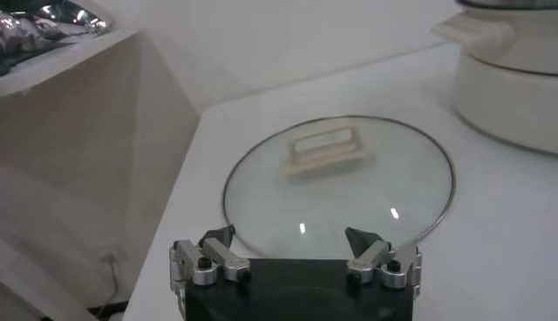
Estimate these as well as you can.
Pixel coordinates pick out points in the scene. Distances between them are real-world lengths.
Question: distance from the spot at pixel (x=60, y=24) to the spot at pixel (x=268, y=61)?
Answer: Around 38.2 cm.

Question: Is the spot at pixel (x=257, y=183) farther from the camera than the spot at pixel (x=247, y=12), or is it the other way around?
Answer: It would be the spot at pixel (x=247, y=12).

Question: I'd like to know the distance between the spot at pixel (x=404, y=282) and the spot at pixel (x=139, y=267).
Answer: Around 107.4 cm.

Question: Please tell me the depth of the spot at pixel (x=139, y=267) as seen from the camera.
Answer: It's roughly 100.1 cm from the lens.

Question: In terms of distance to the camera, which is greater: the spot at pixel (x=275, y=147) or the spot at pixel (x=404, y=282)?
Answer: It's the spot at pixel (x=275, y=147).

